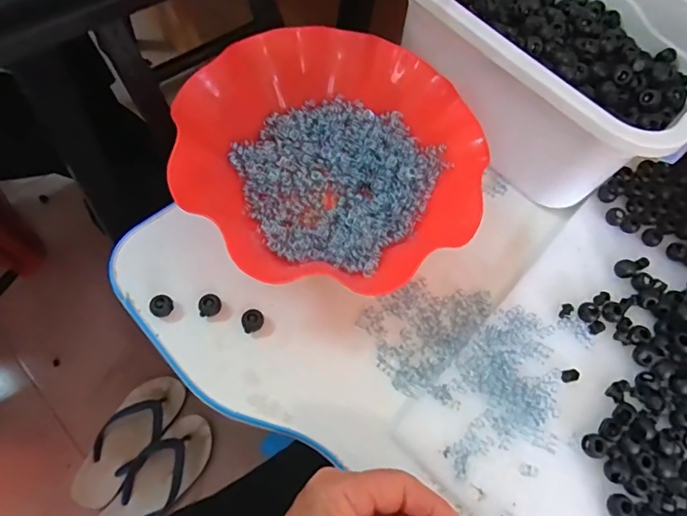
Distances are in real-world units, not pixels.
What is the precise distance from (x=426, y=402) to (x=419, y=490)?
7.5 cm

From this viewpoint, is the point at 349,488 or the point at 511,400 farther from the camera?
the point at 511,400

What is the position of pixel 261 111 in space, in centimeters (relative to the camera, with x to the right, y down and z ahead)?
(-6.8, -12.1, 41.1)

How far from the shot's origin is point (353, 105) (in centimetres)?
42.7

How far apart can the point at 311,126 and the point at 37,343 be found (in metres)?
0.83

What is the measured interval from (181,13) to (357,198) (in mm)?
1042

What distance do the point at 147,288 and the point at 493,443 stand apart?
0.866 ft

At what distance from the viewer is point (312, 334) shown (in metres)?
0.36

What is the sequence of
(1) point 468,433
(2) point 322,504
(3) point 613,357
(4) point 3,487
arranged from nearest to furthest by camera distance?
(2) point 322,504 < (1) point 468,433 < (3) point 613,357 < (4) point 3,487

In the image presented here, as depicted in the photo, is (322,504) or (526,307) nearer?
(322,504)

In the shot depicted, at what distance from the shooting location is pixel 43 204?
1074 mm

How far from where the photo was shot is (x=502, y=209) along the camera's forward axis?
431 millimetres

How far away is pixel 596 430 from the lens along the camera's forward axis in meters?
0.34

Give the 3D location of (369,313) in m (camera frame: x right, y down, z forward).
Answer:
(0.019, 0.042, 0.370)

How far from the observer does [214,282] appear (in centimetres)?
36.5

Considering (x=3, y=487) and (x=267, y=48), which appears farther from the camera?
(x=3, y=487)

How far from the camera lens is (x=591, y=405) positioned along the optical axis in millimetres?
353

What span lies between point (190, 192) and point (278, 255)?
0.243ft

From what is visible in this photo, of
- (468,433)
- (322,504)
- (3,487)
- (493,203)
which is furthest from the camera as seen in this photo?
(3,487)

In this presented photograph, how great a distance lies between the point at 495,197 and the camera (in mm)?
436

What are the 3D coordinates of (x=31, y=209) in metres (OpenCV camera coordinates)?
(-0.685, -0.106, 1.089)

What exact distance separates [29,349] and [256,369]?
82.7cm

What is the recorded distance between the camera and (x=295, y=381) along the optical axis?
13.55 inches
